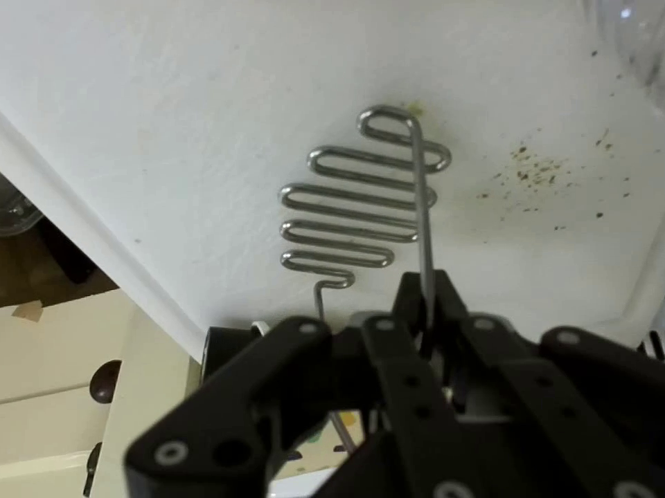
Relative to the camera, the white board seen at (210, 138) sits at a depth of 184 mm.
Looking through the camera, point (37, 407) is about 711 mm away.
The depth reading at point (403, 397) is 93 mm.
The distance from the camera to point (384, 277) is 258 mm.
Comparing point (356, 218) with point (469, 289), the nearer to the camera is point (356, 218).
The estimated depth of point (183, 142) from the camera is 185 mm.
